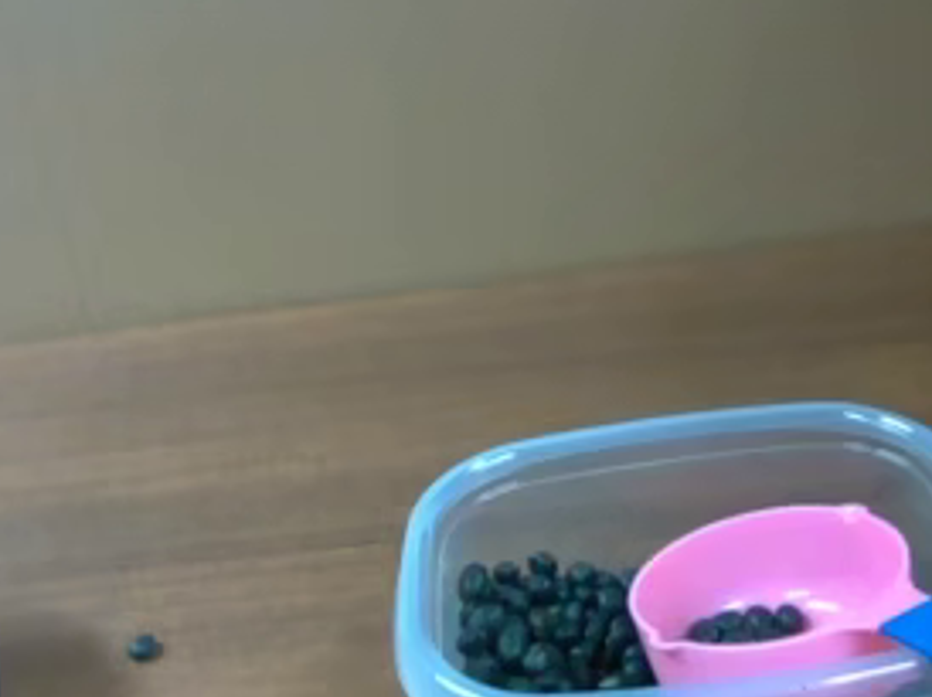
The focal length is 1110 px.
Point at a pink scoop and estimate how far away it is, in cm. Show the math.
Location: (821, 559)
Opposite edges: (634, 615), (909, 566)
Span in the image = √((909 − 634)² + (615 − 566)²) = 279 px
Actual span ≈ 7.7 cm
Depth = focal length × actual span ÷ span in the image = 1110 × 7.7 ÷ 279 = 30.6 cm
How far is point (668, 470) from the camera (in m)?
0.342
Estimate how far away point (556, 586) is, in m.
0.327
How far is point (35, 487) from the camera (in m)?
0.491
